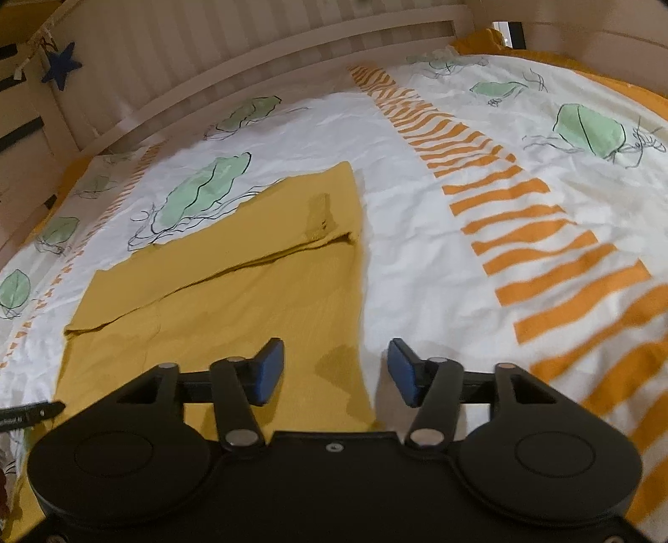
depth reading for the spot at (358,60): 100.6 cm
far object the bed seen at (417,258) vs the mustard garment seen at (232,291): The mustard garment
closest between the spot at (584,326) and the spot at (575,217): The spot at (584,326)
the spot at (366,260) vs the spot at (378,409) depth delta: 9.8 cm
the spot at (574,127) distance from viewpoint: 30.7 cm
line length the spot at (358,60) to the spot at (378,409): 123.3 cm
